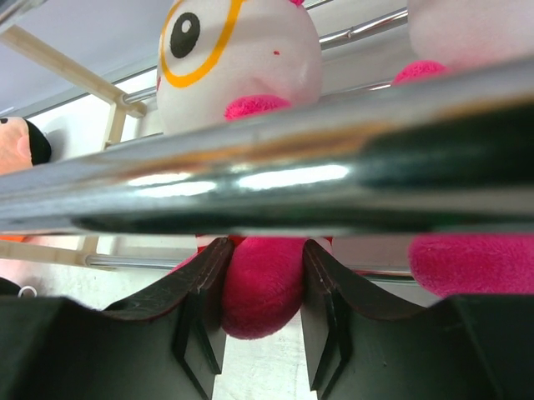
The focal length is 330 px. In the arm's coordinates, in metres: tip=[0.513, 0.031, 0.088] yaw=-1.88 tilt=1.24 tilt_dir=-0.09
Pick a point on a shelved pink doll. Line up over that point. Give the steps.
Shelved pink doll: pixel (456, 35)
Spot straight below the gripper: (258, 240)
Error right in the picture: about 0.090 m
Error up in the picture: about 0.064 m
Picture right, in the arm's axes = (cos(yaw), sin(yaw)) = (cos(-1.88), sin(-1.88)) = (-0.304, -0.953)
Picture up, in the arm's axes = (-sin(yaw), cos(yaw)) = (0.953, -0.304)
Move = error right * picture right + error up * picture up = 0.090 * (-0.304, -0.953) + 0.064 * (0.953, -0.304) = (0.034, -0.105) m
Goal = tip + move = (0.513, 0.031) + (0.034, -0.105) = (0.547, -0.074) m
Length of the move = sqrt(0.034^2 + (-0.105)^2) = 0.110 m
Lined up already (within 0.02 m)? 0.110 >= 0.02, so no
